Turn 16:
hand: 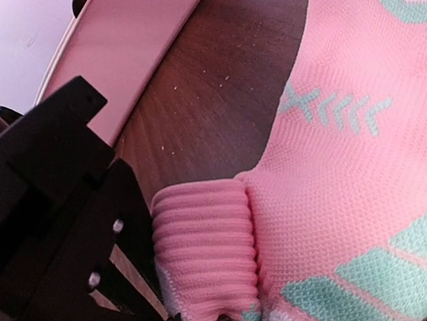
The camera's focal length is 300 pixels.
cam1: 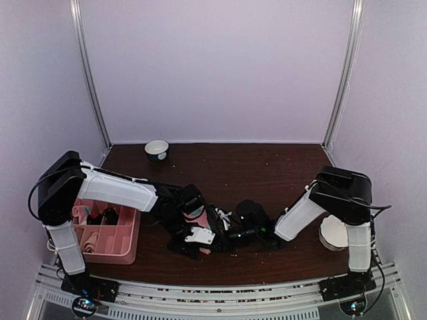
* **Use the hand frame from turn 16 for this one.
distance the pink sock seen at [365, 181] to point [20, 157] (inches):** 3.4
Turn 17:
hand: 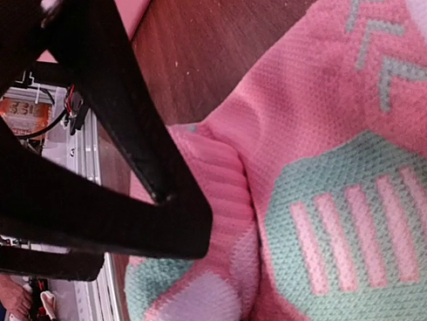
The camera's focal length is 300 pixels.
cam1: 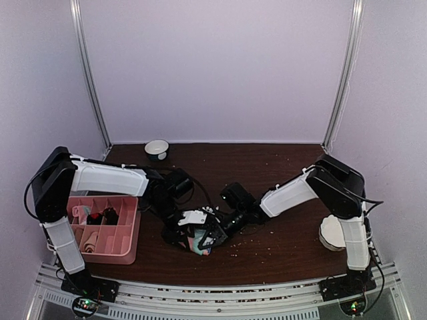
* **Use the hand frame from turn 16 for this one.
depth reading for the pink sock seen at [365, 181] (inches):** 2.8
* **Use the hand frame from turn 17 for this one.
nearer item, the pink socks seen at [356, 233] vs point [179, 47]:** pink socks seen at [356, 233]
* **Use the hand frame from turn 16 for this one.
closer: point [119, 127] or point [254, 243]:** point [254, 243]
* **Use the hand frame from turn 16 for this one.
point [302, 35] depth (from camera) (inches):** 4.8
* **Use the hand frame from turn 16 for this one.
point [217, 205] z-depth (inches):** 3.8
